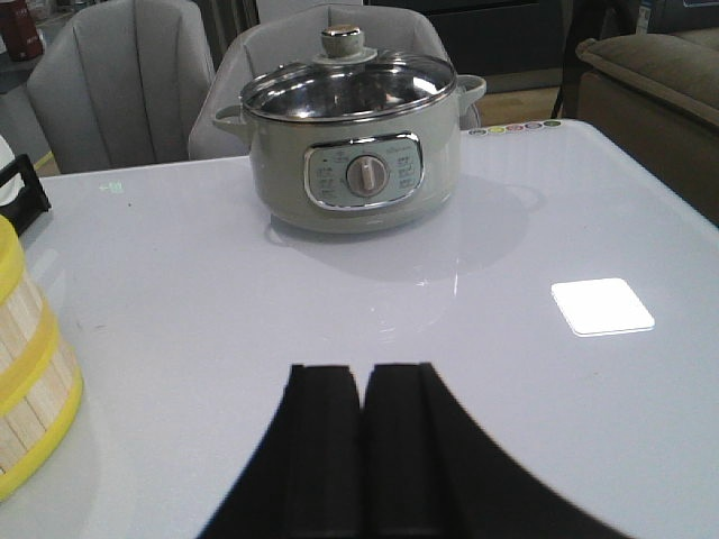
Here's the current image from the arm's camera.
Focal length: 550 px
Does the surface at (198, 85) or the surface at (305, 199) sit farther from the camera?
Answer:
surface at (198, 85)
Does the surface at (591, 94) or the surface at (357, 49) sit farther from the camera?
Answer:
surface at (591, 94)
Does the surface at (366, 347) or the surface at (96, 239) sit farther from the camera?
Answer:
surface at (96, 239)
